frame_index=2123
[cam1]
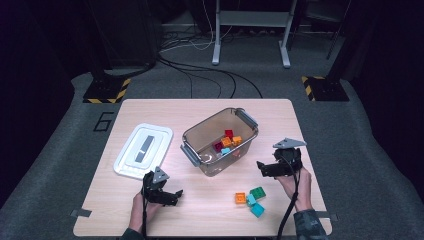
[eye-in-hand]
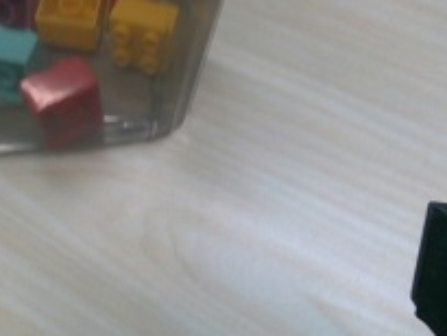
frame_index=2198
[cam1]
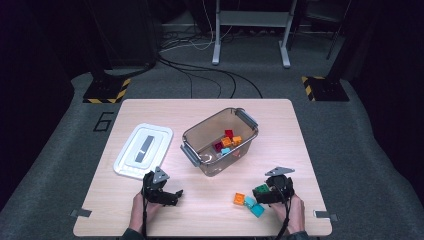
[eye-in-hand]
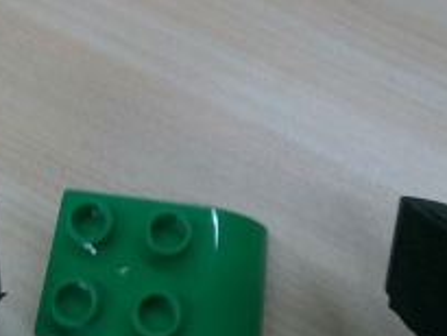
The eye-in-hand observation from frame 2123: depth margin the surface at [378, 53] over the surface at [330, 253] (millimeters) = 75
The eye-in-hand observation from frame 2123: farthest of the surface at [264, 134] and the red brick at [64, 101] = surface at [264, 134]
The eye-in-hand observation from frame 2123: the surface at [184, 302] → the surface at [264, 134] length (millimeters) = 100
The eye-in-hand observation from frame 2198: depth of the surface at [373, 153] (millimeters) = 133
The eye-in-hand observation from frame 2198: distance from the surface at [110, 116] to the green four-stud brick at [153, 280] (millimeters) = 53
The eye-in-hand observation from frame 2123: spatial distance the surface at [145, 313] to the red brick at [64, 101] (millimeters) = 95
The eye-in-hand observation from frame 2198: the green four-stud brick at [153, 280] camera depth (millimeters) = 96
